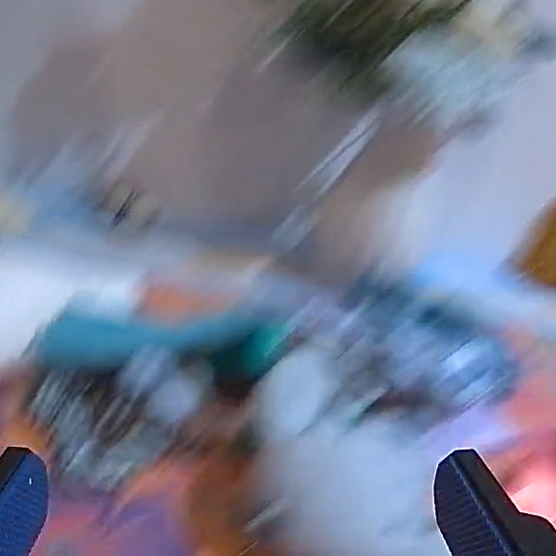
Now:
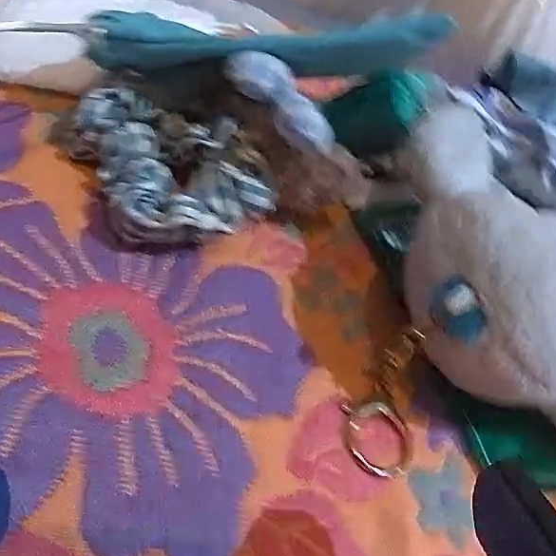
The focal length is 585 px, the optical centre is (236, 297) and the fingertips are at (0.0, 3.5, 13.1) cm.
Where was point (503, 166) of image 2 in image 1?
[352, 376]
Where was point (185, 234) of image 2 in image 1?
[110, 481]
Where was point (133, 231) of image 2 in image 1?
[77, 482]
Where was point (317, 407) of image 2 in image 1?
out of view
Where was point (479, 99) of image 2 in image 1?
[341, 318]
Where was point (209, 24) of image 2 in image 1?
[122, 307]
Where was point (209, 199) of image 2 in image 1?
[126, 450]
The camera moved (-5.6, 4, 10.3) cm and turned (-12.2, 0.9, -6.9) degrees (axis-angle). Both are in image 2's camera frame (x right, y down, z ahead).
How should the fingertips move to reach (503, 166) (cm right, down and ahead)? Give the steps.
Match in image 1: (352, 376)
Lens distortion: too large to triangulate
Depth by eye ≈ 26.0 cm
Right of the camera ≈ 13.0 cm
Down from the camera ≈ -6.4 cm
Offset = (right, down, depth) - fingertips = (13.0, -6.4, 26.0) - (0.0, 3.5, 13.1) = (13.0, -9.9, 12.9) cm
Between the fingers? no
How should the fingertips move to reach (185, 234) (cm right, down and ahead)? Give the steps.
Match in image 1: (110, 481)
Lens distortion: too large to triangulate
Depth by eye ≈ 16.9 cm
Right of the camera = (x - centre x) · depth / focal length = (185 - 236) · 16.9 / 585 = -1.5 cm
Down from the camera = (y - centre y) · depth / focal length = (234 - 297) · 16.9 / 585 = -1.8 cm
Offset = (right, down, depth) - fingertips = (-1.5, -1.8, 16.9) - (0.0, 3.5, 13.1) = (-1.5, -5.3, 3.8) cm
Between the fingers? no
